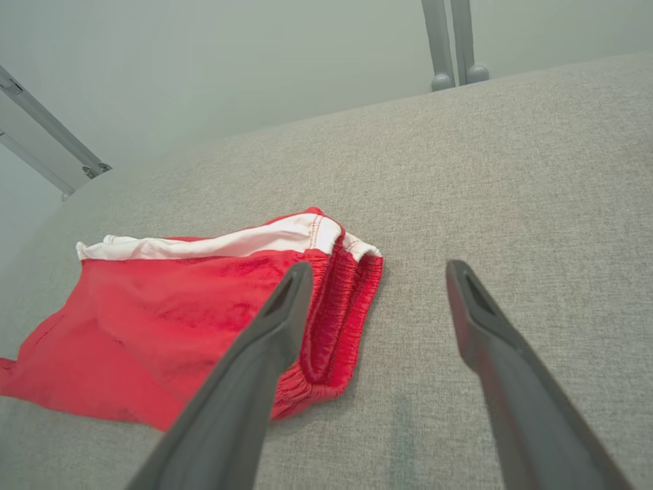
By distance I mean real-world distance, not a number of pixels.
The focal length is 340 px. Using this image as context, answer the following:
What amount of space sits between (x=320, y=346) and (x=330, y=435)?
1.89 inches

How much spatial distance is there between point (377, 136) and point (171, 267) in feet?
0.73

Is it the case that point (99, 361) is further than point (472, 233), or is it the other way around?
point (99, 361)

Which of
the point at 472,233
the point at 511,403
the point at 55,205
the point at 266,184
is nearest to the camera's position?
the point at 511,403

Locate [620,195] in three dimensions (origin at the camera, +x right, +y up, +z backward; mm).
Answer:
(185, 31, -190)

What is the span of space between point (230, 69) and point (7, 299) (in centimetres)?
55.7

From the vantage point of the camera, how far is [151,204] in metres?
0.43

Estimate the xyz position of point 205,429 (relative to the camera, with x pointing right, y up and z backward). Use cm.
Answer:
(-2.1, -3.2, -6.1)

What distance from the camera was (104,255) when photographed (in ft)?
1.06

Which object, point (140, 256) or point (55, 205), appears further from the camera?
point (55, 205)

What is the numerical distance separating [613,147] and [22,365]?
492mm

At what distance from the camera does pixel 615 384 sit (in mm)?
139

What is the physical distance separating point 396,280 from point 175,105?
0.83 meters

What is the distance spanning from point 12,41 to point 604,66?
1.14 metres

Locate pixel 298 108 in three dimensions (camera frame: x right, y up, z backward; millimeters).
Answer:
(-62, 307, -765)

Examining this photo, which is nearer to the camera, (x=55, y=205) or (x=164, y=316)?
(x=164, y=316)

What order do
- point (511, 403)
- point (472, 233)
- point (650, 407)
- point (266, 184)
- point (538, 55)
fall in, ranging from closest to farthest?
point (511, 403) → point (650, 407) → point (472, 233) → point (266, 184) → point (538, 55)

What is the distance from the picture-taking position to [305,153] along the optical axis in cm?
36.7

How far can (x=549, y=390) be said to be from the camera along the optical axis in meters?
0.06

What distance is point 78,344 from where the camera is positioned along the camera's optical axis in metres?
0.27

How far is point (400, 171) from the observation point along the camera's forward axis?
282mm

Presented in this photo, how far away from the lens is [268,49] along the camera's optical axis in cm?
67.6

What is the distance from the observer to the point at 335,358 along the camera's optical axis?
188 millimetres
